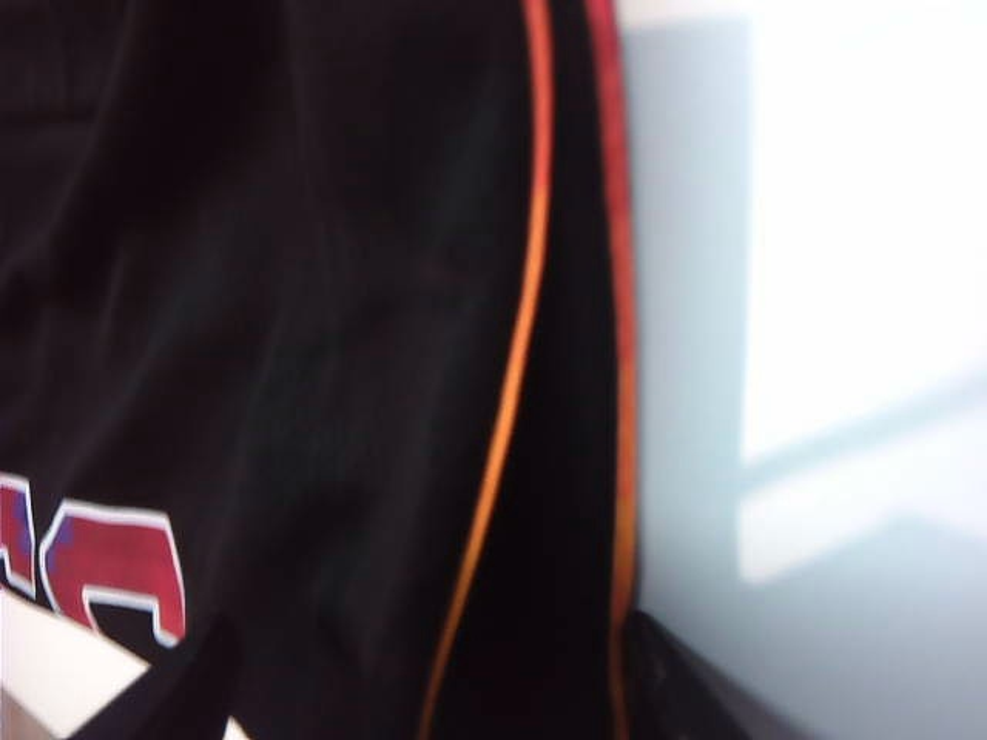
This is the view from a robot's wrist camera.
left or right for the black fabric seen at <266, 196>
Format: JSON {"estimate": "left"}
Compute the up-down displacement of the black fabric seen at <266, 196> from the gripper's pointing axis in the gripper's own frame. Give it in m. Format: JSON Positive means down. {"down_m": -0.036}
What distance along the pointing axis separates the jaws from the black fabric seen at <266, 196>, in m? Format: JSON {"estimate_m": 0.079}
